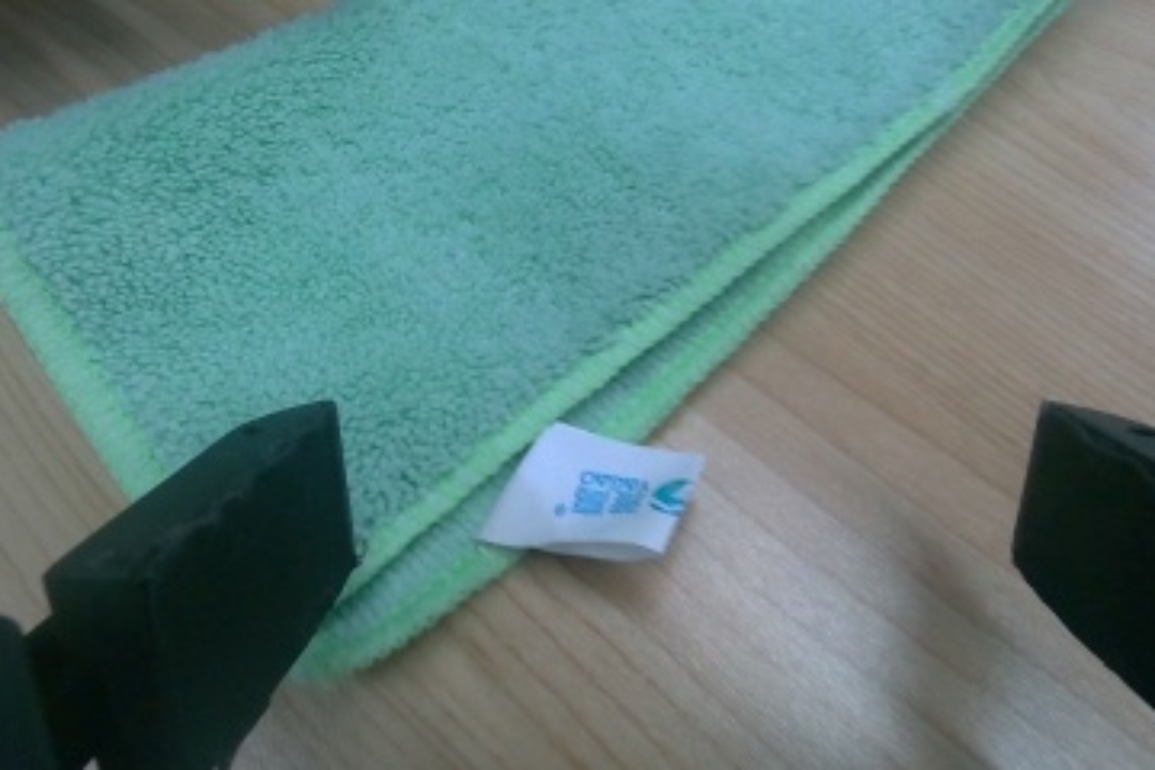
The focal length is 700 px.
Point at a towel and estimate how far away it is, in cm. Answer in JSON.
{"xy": [457, 216], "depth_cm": 13.7}
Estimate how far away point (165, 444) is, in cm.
10.7
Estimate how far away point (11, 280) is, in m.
0.132
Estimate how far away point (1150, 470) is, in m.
0.068
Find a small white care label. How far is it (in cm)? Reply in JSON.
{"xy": [591, 502], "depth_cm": 10.7}
